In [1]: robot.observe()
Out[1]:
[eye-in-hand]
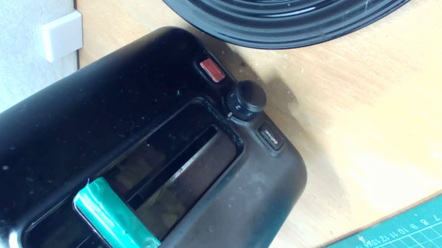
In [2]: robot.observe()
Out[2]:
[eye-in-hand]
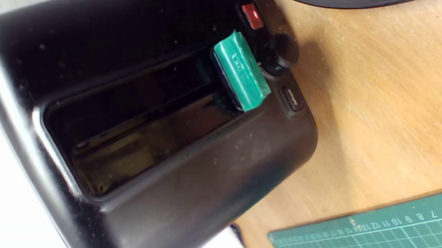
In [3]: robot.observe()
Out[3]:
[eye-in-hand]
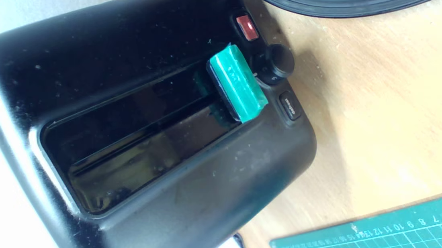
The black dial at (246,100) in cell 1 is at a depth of 27 cm.
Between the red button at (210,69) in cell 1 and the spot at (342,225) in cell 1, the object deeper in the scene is the spot at (342,225) in cell 1.
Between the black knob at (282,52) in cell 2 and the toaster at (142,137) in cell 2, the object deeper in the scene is the black knob.
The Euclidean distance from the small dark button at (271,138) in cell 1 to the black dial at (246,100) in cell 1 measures 5 cm.
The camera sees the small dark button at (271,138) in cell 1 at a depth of 29 cm.
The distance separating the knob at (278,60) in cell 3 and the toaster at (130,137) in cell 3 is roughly 15 cm.
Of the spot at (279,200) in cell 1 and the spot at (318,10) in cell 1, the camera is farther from the spot at (279,200) in cell 1.
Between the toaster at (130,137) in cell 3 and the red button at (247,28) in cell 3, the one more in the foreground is the toaster.
